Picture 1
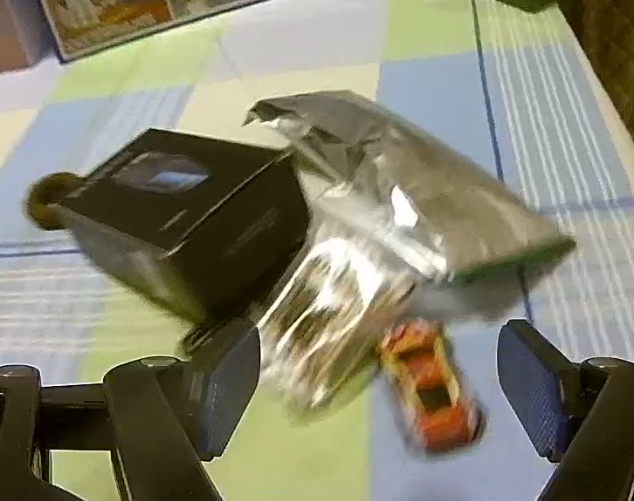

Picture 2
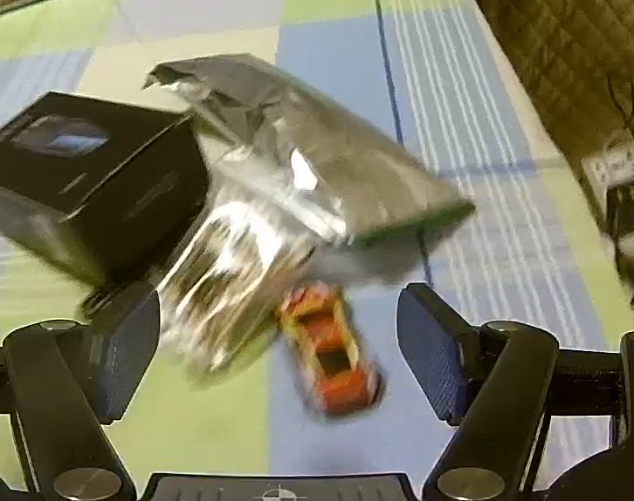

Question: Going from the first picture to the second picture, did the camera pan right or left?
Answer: Right.

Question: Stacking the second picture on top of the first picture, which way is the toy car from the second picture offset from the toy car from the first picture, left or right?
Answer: Left.

